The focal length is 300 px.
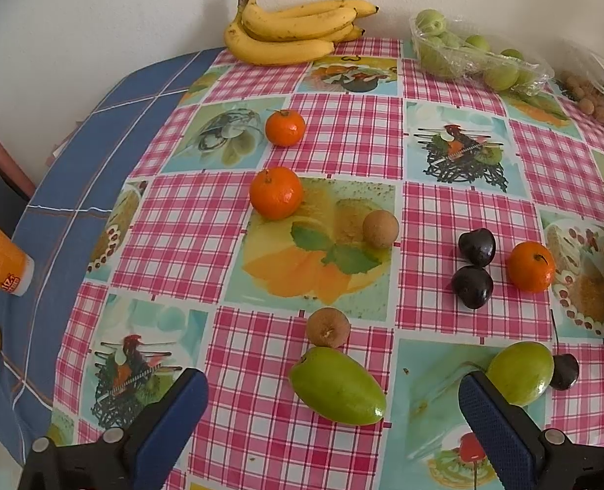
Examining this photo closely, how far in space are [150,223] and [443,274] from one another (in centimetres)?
25.0

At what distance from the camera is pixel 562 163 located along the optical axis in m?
0.221

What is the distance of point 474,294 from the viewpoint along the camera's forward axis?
0.160 metres

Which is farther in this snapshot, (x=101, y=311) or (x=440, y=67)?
(x=440, y=67)

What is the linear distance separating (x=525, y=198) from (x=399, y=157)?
0.387ft

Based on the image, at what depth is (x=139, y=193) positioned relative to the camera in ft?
0.917

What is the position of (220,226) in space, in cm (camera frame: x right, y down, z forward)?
(-6.6, -1.6, 23.9)

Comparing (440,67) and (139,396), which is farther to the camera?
(440,67)

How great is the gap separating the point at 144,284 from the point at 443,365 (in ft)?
0.754

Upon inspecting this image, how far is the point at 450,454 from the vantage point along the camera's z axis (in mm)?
129

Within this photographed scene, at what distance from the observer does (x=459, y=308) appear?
0.175 meters

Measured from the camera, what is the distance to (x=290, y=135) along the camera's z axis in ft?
0.834

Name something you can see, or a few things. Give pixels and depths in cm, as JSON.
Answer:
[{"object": "round green fruit", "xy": [520, 372], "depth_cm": 12.2}, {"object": "long green mango", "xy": [337, 392], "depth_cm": 13.7}]

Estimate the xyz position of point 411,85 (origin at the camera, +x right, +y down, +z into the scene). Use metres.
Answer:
(0.119, -0.188, 0.297)

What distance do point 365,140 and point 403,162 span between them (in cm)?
4.3

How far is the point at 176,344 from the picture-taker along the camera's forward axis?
194mm

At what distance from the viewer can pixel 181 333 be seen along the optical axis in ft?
0.647

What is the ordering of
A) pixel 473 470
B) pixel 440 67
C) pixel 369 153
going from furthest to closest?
pixel 440 67, pixel 369 153, pixel 473 470
